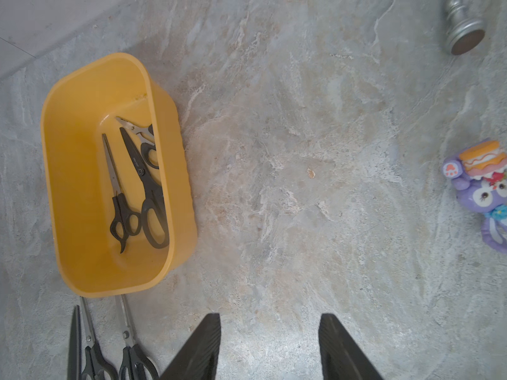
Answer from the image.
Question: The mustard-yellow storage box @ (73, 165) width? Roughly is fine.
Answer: 169 millimeters, roughly.

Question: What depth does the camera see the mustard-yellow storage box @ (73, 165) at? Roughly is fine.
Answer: Somewhere near 290 millimeters.

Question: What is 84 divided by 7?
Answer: It is 12

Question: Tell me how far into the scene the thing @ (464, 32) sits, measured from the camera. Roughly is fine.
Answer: The depth is 191 millimeters.

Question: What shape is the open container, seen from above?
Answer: A rectangle with rounded corners

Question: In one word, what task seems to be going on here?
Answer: Sorting

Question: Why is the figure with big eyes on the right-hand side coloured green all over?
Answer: It isn't green all over; it is mostly purple.

